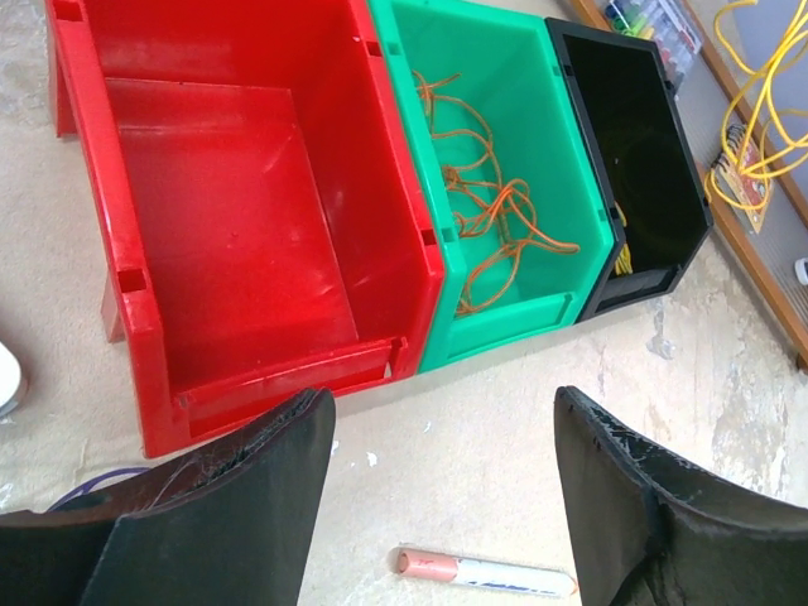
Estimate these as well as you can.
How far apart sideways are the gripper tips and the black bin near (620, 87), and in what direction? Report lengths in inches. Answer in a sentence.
The side offset from the fingertips to the black bin near (620, 87) works out to 5 in right.
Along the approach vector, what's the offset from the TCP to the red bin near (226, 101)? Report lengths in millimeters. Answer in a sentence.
The axial distance from the jaws to the red bin near (226, 101) is 180 mm.
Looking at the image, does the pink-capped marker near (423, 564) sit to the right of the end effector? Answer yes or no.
No.
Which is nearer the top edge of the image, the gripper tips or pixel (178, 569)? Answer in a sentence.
The gripper tips are nearer the top of the image than pixel (178, 569).
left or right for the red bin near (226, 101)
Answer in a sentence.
Measured against the claw, the red bin near (226, 101) lies left.
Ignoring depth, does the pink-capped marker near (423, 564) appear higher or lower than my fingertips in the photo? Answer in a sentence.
In the photo, the pink-capped marker near (423, 564) appears lower than the fingertips.
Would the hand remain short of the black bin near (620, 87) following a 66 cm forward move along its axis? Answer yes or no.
No.
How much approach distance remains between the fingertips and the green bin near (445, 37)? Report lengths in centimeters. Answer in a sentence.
Projected onto the approach axis, the distance from the fingertips to the green bin near (445, 37) comes to 22 cm.
